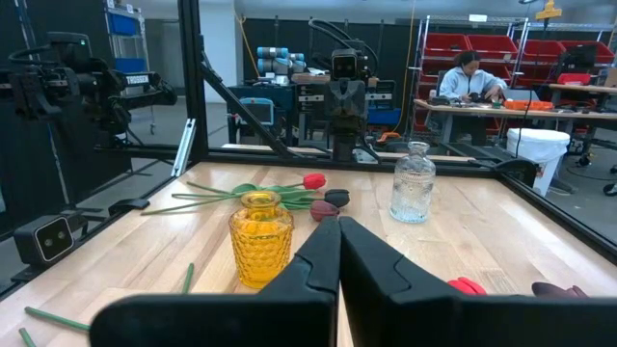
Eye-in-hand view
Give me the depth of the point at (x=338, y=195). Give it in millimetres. About 534 millimetres.
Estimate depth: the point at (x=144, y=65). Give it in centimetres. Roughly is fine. About 389 centimetres.
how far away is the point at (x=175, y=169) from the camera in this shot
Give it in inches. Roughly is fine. About 27 inches.
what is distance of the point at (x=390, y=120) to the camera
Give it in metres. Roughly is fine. About 3.95 metres.
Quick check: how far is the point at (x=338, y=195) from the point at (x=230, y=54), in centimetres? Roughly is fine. About 516 centimetres.
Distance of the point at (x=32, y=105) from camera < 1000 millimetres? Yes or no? Yes.
